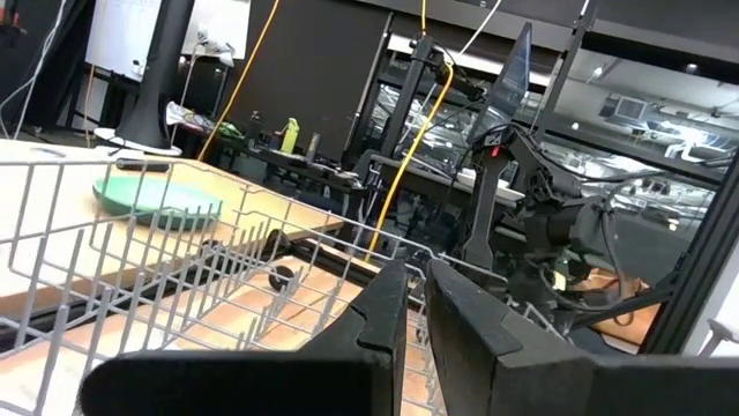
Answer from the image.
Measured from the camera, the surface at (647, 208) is three hundred forty-four centimetres away.
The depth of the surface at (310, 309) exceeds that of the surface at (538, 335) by fifty-six centimetres.
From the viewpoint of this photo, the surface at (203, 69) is three hundred eighty centimetres away.
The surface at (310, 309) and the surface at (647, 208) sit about three hundred eighty-eight centimetres from each other.
